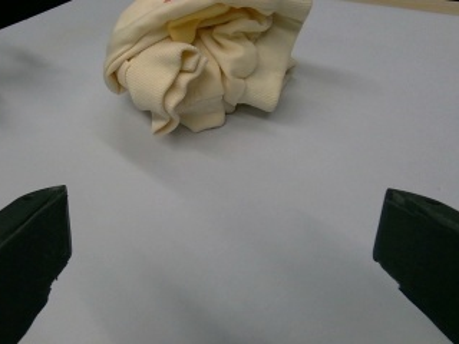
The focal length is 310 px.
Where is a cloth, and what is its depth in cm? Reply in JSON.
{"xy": [210, 60], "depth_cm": 21.8}
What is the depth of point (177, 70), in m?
0.200
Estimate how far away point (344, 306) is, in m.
0.147
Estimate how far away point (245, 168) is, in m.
0.217
